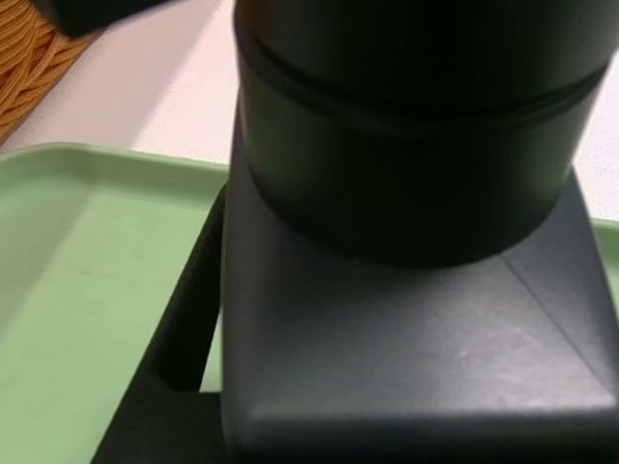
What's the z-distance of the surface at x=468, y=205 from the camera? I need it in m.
0.066
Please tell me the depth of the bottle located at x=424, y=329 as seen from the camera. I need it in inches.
2.7
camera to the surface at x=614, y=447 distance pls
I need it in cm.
6.5
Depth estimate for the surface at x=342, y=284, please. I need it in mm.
71
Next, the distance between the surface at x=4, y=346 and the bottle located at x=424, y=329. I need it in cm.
14.6
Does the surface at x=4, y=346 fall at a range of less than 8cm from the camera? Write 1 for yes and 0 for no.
0
